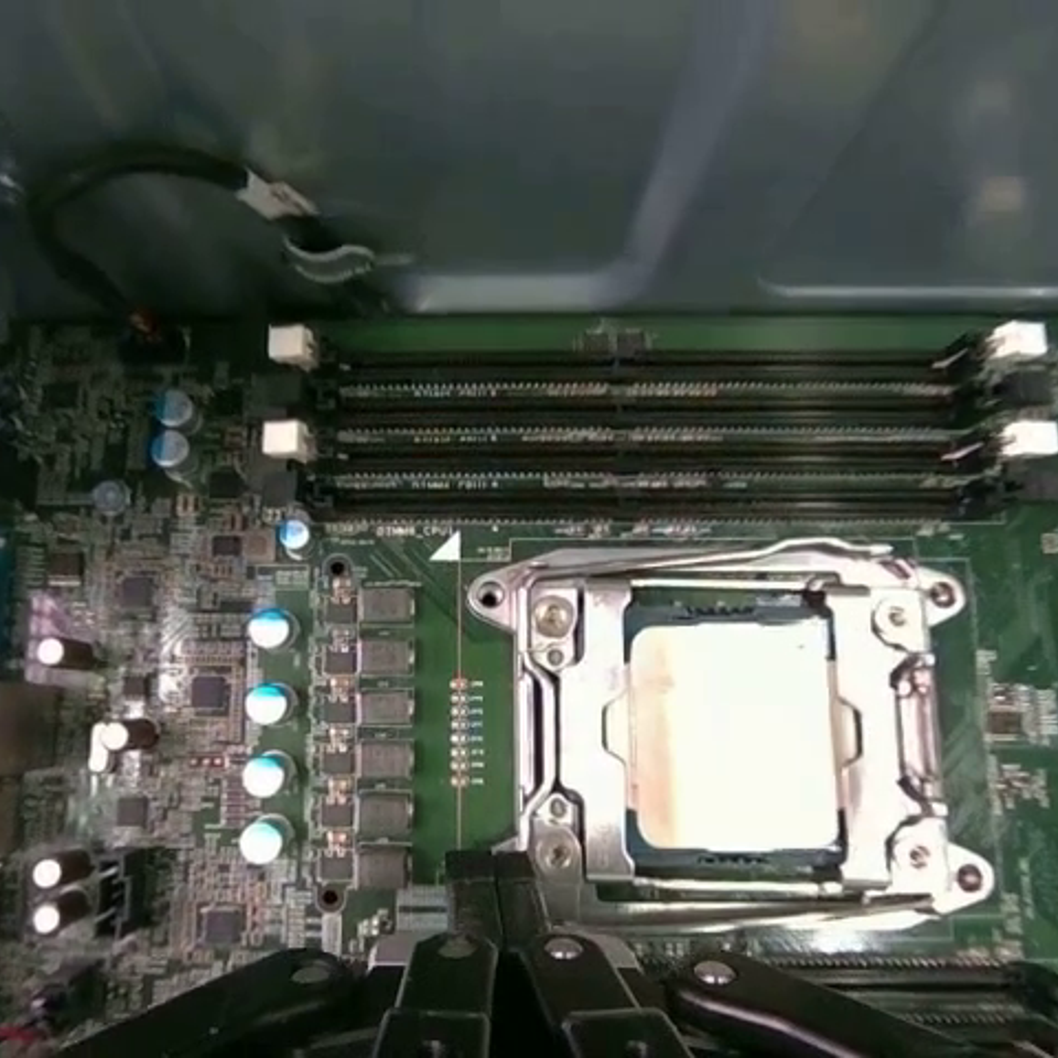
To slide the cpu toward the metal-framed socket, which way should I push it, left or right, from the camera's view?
Left
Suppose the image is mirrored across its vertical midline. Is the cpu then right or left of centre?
Left
